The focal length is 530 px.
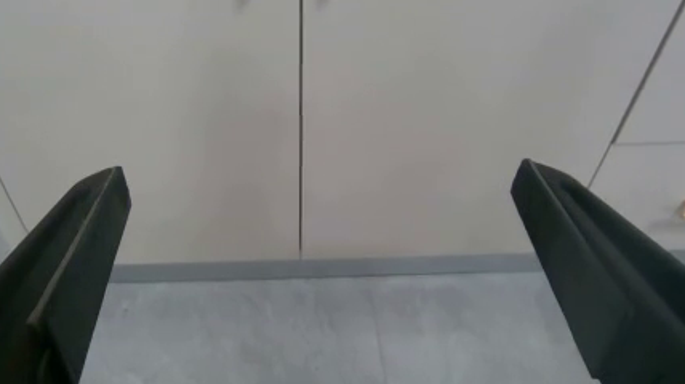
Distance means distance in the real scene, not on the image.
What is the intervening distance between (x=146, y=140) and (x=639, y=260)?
629 mm

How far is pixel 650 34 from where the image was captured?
2.085 ft

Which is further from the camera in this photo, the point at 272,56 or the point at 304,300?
the point at 304,300

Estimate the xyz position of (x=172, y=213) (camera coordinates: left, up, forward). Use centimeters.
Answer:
(25.0, -3.1, 73.9)

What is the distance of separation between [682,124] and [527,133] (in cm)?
21.3

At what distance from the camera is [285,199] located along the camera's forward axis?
2.456ft

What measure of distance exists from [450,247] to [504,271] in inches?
7.17

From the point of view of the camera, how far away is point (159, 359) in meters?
0.826

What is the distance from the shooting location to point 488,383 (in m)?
0.848

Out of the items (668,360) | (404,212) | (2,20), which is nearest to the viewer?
(668,360)

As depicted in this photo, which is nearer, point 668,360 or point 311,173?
point 668,360

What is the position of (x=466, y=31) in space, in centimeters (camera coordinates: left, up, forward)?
(-13.7, 18.0, 60.0)

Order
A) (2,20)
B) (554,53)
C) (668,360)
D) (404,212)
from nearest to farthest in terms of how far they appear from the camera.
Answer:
(668,360) → (2,20) → (554,53) → (404,212)

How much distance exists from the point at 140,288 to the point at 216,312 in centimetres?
15.2

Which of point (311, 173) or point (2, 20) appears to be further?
point (311, 173)

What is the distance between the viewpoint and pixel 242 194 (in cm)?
73.2

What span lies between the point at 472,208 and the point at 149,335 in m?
0.571

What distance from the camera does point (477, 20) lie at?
59.1 centimetres

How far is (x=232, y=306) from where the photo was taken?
2.963 ft

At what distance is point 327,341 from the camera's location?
87.5 centimetres

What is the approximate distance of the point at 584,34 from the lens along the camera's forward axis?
2.042 ft

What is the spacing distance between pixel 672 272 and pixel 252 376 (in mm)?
807

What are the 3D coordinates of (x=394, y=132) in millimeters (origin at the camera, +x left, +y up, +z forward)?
(-66, 78, 688)
